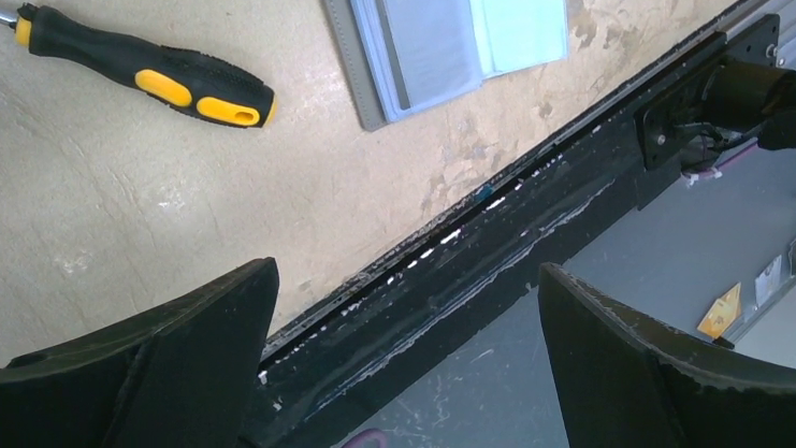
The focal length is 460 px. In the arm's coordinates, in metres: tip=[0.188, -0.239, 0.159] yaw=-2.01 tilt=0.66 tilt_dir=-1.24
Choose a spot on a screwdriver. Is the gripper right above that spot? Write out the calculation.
Screwdriver: at (190, 80)
Where the gripper would land: (287, 146)
Gap right in the image: about -0.046 m
Gap up in the image: about 0.046 m
Image right, in the arm's axes = (cos(yaw), sin(yaw)) = (cos(-2.01), sin(-2.01)) = (-0.425, -0.905)
Image up, in the arm's axes = (-sin(yaw), cos(yaw)) = (0.905, -0.425)
Move = gap right * image right + gap up * image up = -0.046 * (-0.425, -0.905) + 0.046 * (0.905, -0.425) = (0.061, 0.022) m
Target = tip + move = (0.188, -0.239) + (0.061, 0.022) = (0.249, -0.217) m
Distance to move = sqrt(0.061^2 + 0.022^2) = 0.065 m
Lined up (within 0.02 m)? 0.065 >= 0.02, so no
